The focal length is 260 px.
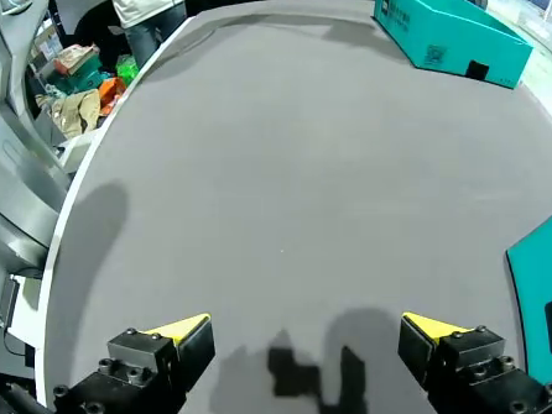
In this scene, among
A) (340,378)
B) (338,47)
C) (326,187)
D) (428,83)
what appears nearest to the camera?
(340,378)

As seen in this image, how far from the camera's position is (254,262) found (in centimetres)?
25.4

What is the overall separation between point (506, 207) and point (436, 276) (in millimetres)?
161

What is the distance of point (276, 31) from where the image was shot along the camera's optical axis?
56.6 cm

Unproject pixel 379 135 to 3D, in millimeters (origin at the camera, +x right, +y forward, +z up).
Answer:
(137, 327, 99)

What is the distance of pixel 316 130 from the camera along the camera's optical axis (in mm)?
342

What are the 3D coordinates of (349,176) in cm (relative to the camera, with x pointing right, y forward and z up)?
(8.5, 29.5, 3.7)

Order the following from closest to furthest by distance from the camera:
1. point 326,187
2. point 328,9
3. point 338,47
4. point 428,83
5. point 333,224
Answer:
point 333,224 < point 326,187 < point 428,83 < point 338,47 < point 328,9

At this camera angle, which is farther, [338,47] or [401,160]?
[338,47]

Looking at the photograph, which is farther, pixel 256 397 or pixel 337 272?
pixel 337 272

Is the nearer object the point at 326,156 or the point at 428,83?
the point at 326,156

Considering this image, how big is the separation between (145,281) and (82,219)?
0.18 m

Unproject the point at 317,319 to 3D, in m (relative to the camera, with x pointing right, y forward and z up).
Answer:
(0.036, 0.217, -0.100)

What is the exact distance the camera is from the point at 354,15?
24.63 inches

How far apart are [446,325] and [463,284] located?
18.4cm

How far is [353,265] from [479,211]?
0.18 meters

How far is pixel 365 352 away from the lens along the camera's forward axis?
0.19 meters

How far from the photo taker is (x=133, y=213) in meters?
0.31

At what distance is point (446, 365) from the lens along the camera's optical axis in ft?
0.19

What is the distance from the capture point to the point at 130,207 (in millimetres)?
316

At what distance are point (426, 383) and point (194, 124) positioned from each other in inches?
16.26

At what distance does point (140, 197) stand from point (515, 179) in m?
0.54

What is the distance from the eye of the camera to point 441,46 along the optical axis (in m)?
0.37
